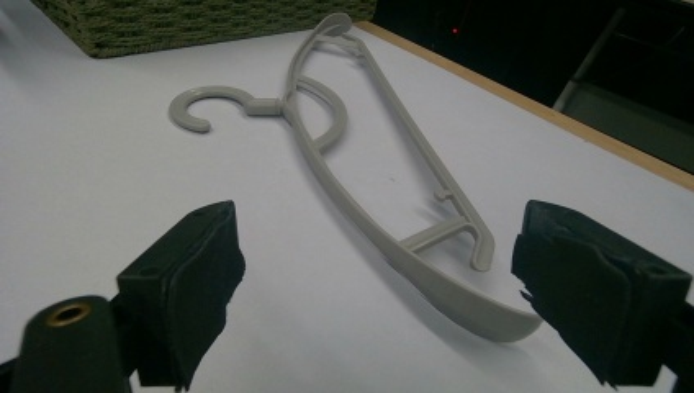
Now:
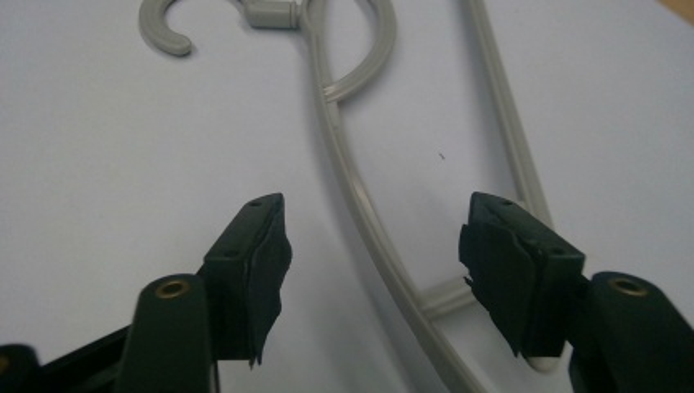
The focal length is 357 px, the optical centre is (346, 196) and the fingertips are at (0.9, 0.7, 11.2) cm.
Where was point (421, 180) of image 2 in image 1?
[383, 192]
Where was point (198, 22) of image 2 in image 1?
[211, 114]
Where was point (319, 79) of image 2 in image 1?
[304, 135]
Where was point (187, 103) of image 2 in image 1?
[213, 159]
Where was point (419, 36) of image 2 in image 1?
[362, 117]
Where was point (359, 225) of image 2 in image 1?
[349, 216]
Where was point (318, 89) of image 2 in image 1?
[304, 141]
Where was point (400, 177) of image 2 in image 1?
[369, 191]
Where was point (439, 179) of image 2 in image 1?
[394, 191]
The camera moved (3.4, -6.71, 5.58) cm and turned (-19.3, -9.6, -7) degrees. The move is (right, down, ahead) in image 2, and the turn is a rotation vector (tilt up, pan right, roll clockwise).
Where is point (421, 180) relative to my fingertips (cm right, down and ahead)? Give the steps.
Same point in image 1: (383, 192)
Lens distortion: small
Corrected for the turn = (383, 192) rotated by (19.3, 9.6, 7) degrees = (458, 73)
Disparity in y = 73 − 180 = -107 px
Pixels from centre = 73 − 196 = -123 px
Depth = (focal length × move down − pixels from centre × move ahead) ÷ disparity = (357 × (-6.71) − (-123) × 5.58) ÷ (-107) = (-2395.47 − (-686.34)) ÷ (-107) = -1709.13 ÷ (-107) = 16.0 cm
Right of the camera = (x − centre x) × depth ÷ focal length = (421 − 346) × 16.0 ÷ 357 = 3.4 cm
Down from the camera = (y − centre y) × depth ÷ focal length = (180 − 196) × 16.0 ÷ 357 = -0.7 cm
From the fingertips = (right, down, depth) − fingertips = (3.4, -0.7, 16.0) − (0.9, 0.7, 11.2) = (2.5, -1.4, 4.8) cm
If I closed now, would that point be between the fingertips? no
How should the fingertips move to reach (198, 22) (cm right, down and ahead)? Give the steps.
Same point in image 1: (211, 114)
Lens distortion: small
Corrected for the turn = (211, 114) rotated by (19.3, 9.6, 7) degrees = (281, -36)
Disparity in x = 281 − 198 = 83 px
Pixels from centre = 281 − 346 = -65 px
Depth = (focal length × move right − pixels from centre × move ahead) ÷ disparity = (357 × 3.4 − (-65) × 5.58) ÷ 83 = (1213.8 − (-362.7)) ÷ 83 = 1576.5 ÷ 83 = 19.0 cm
Right of the camera = (x − centre x) × depth ÷ focal length = (198 − 346) × 19.0 ÷ 357 = -7.9 cm
Down from the camera = (y − centre y) × depth ÷ focal length = (22 − 196) × 19.0 ÷ 357 = -9.3 cm
From the fingertips = (right, down, depth) − fingertips = (-7.9, -9.3, 19.0) − (0.9, 0.7, 11.2) = (-8.8, -10.0, 7.8) cm
If I closed now, would that point be between the fingertips? no
